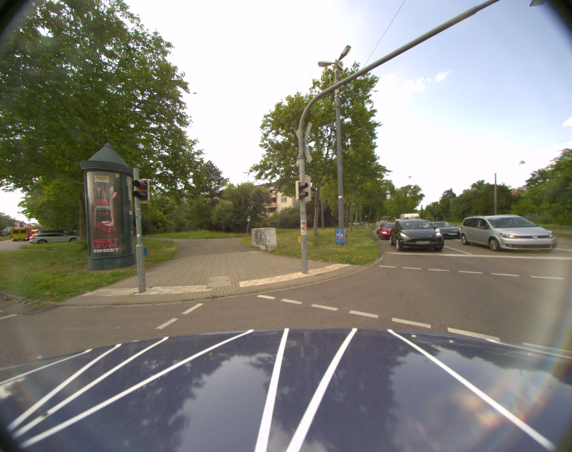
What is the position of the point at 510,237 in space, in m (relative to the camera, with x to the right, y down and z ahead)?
(9.22, 0.37, 8.27)

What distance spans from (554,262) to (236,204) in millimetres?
30834

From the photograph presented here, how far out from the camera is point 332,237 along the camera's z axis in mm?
19332

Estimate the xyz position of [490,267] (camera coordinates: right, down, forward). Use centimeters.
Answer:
(677, 130, 669)

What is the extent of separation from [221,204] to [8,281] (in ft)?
88.2

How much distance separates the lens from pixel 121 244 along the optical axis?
8.43 m

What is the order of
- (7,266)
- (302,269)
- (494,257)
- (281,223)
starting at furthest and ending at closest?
(281,223) > (7,266) > (494,257) > (302,269)

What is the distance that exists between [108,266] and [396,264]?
11418 millimetres

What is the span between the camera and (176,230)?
3815 cm

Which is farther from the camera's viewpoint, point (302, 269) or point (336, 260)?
point (336, 260)

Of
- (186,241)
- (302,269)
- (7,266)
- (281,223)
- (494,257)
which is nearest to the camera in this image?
(302,269)

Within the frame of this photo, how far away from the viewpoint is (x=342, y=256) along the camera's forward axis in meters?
9.12

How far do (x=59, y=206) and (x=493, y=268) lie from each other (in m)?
46.9

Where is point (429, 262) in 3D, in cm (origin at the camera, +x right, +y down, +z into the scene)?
(556, 134, 782)

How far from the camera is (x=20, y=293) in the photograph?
556cm

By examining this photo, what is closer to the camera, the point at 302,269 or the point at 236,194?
the point at 302,269

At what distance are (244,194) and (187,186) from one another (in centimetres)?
1512

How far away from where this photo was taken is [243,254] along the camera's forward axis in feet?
40.0

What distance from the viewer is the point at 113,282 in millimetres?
6636

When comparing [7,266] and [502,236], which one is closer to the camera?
[502,236]

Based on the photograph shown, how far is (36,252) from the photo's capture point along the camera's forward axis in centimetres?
1512

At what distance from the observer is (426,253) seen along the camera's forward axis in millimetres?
9967

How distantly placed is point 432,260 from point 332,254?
4035mm
